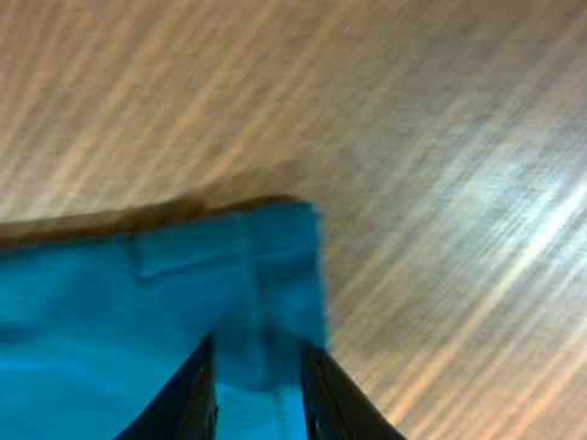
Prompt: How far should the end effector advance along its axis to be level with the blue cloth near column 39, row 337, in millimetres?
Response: 7 millimetres

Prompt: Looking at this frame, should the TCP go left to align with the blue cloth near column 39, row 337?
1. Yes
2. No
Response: 1. Yes

